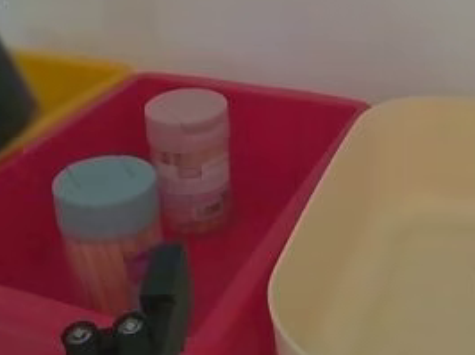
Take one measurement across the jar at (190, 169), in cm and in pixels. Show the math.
True size ≈ 8.7 cm
Edges: (185, 89), (195, 233)
Size in pixels = √((195 - 185)² + (233 - 89)²) = 144 px
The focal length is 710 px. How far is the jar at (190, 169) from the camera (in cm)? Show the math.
Depth = focal length × true size / size in pixels = 710 × 8.7 / 144 = 42.9 cm
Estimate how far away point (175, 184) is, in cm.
41.1
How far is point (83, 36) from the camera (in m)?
0.580
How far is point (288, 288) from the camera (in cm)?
30.0
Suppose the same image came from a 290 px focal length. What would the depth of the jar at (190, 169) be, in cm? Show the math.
Depth = focal length × true size / size in pixels = 290 × 8.7 / 144 = 17.5 cm
